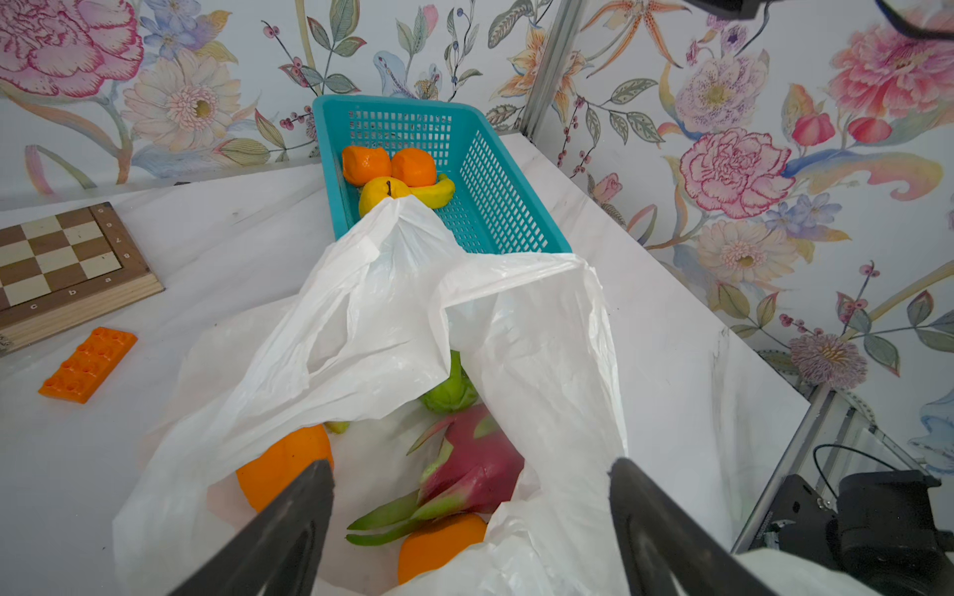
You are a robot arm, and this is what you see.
(1) Which sideways direction, right or left, would not bring the gripper nearer to the orange block at (87,367) as the camera sees it?
Solution: Right
(2) In this photo, which way should my eyes move to go from the round orange at (270,473) to the orange block at (87,367), right or left?
Solution: Left
(3) Turning the photo 90 degrees so its left edge becomes the bottom, would the round orange at (270,473) be above or below the gripper?
Solution: Below
